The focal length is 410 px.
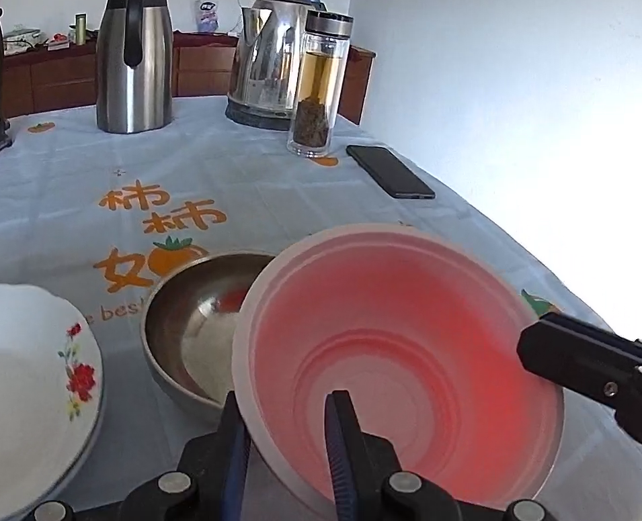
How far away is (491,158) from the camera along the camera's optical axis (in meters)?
1.719

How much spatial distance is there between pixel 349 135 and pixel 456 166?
1.392 meters

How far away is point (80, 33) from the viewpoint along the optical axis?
173.1cm

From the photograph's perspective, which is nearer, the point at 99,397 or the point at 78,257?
the point at 99,397

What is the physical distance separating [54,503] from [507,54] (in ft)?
6.413

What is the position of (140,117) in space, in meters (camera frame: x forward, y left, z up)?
(0.580, 0.277, 0.231)

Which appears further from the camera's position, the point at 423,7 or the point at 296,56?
the point at 423,7

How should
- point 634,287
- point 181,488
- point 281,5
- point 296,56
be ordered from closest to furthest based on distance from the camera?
point 181,488
point 281,5
point 296,56
point 634,287

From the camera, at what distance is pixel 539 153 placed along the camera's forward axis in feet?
4.875

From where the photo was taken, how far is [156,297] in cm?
22.9

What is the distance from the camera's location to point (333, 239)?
5.96 inches

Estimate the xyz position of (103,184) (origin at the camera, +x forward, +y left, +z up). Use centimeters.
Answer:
(43.6, 25.5, 9.5)

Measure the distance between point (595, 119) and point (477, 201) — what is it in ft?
2.373

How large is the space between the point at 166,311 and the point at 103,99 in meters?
0.502

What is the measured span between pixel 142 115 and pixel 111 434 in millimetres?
526

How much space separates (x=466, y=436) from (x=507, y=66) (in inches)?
72.28

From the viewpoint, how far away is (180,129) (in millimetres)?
617

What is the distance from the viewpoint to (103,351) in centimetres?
25.2

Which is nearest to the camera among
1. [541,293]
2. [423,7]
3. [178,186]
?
[541,293]

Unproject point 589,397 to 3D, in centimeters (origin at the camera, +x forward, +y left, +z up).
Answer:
(10.7, -8.7, -4.1)

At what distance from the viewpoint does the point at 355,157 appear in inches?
24.24

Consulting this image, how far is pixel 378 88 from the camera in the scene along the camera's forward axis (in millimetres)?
2413

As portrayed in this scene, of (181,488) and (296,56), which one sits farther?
(296,56)
